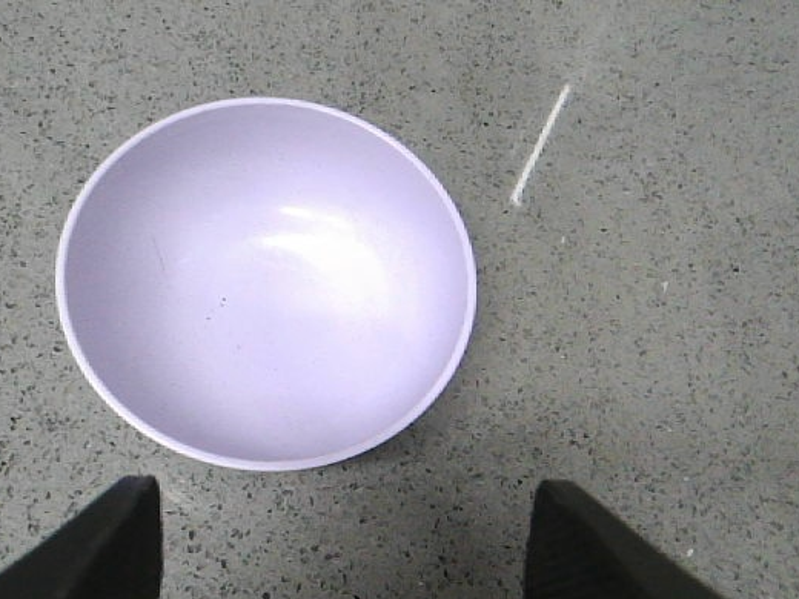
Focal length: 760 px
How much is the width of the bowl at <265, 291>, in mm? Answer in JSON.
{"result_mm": 131}

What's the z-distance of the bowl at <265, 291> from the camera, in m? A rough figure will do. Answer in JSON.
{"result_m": 0.29}

